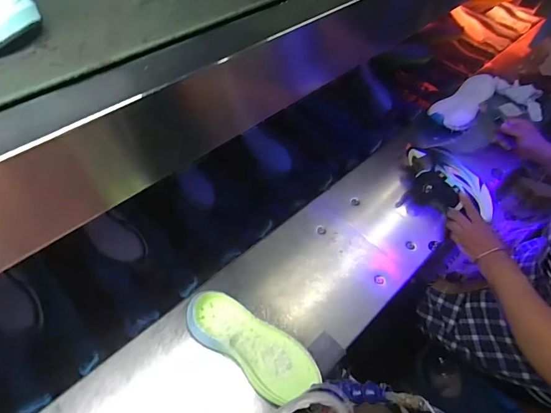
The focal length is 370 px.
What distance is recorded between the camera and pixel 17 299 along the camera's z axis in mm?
607

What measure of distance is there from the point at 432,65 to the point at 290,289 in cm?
103.4

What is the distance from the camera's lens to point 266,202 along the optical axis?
864 millimetres

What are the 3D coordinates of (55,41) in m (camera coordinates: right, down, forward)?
(-0.183, -0.137, 0.308)

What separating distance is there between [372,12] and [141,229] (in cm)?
59.2

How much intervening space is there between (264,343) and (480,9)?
5.095 ft

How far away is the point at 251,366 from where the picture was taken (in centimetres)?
54.6

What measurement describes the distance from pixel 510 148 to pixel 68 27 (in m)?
0.989

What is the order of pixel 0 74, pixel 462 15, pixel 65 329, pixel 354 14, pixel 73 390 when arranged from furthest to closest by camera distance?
pixel 462 15, pixel 354 14, pixel 65 329, pixel 73 390, pixel 0 74

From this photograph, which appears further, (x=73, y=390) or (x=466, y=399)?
(x=466, y=399)

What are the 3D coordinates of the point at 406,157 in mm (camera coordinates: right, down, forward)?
(300, -113, 845)

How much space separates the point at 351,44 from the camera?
721 mm

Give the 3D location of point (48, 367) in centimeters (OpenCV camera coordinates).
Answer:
(-36.9, 26.3, 59.9)

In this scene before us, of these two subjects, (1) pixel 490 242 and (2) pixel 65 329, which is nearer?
(2) pixel 65 329

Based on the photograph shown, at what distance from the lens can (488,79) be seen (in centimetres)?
103.3

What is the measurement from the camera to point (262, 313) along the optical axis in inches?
24.34

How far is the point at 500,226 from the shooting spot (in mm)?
1007

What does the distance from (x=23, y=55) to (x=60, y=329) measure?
19.31 inches

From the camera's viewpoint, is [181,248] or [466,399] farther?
[466,399]

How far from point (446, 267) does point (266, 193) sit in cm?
46.4

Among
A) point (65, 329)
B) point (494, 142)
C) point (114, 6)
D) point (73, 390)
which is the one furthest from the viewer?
point (494, 142)

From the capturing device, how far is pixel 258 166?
85.1 centimetres

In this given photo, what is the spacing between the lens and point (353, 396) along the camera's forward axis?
46.5 cm
